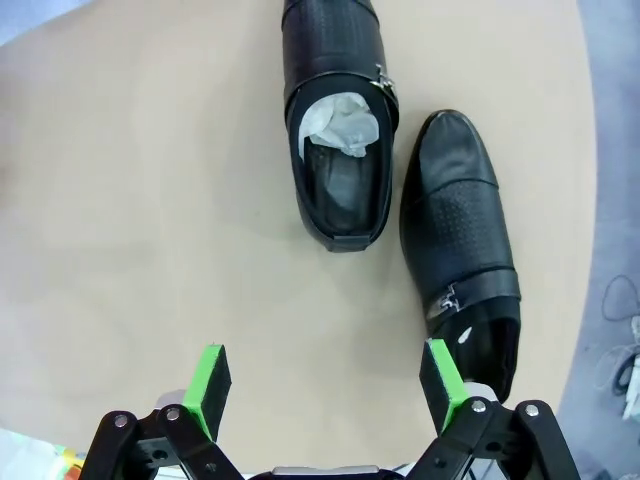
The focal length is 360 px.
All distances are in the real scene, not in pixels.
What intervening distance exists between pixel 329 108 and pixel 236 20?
0.483 feet

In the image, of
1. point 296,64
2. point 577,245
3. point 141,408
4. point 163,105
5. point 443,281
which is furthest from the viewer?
point 141,408

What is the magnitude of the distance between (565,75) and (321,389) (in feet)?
1.45

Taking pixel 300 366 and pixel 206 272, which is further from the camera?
pixel 300 366

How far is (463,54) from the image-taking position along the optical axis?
29.9cm

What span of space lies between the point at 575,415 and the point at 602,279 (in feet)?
2.58

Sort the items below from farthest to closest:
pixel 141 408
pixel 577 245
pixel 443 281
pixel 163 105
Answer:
pixel 141 408, pixel 577 245, pixel 163 105, pixel 443 281

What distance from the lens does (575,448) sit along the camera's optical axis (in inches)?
59.88

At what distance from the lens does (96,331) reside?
0.36 metres

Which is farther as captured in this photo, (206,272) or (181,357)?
(181,357)

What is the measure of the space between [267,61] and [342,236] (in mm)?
182

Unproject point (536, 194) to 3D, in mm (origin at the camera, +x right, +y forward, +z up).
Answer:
(227, 332, 55)

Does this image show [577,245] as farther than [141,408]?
No

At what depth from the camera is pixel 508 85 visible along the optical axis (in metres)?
0.30

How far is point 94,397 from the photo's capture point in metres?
0.39

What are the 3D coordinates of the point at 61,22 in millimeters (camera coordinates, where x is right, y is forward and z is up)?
(-293, 276, 254)

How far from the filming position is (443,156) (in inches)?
11.45

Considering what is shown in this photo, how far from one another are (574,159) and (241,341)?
0.41m

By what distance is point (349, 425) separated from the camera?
15.47 inches

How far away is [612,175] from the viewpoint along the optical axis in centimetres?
116.3

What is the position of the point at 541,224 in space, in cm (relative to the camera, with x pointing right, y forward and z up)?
(23.8, 33.9, 2.4)

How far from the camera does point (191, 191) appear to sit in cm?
32.8

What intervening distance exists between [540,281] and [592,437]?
6.914 ft
